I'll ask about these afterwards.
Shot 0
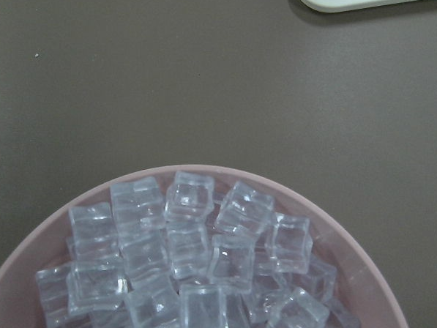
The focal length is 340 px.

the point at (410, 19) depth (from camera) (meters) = 0.333
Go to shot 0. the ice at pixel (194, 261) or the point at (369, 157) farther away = point at (369, 157)
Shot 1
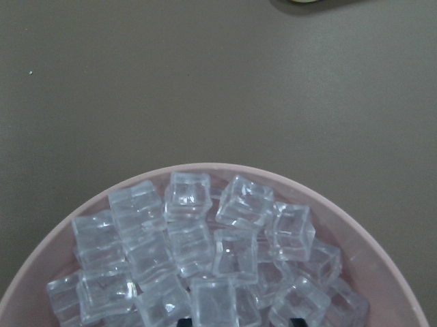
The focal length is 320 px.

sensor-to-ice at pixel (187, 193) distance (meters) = 0.166
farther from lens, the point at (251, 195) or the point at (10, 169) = point at (10, 169)
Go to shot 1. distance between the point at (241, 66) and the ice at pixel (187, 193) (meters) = 0.180
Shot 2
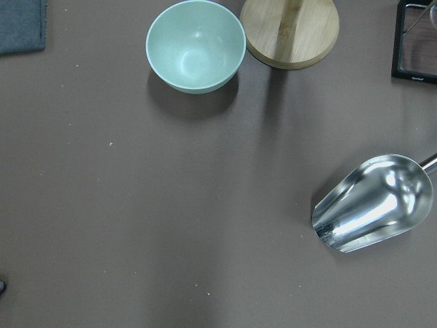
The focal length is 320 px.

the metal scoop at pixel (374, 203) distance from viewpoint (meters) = 0.404
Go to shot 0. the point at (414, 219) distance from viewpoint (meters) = 0.258
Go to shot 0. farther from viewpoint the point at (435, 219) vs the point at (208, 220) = point at (435, 219)
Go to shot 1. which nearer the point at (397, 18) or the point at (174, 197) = point at (174, 197)
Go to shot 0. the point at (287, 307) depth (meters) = 0.174
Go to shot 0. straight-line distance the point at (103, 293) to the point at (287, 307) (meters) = 0.092
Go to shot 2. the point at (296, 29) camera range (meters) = 0.473
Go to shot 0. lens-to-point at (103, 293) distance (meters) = 0.162
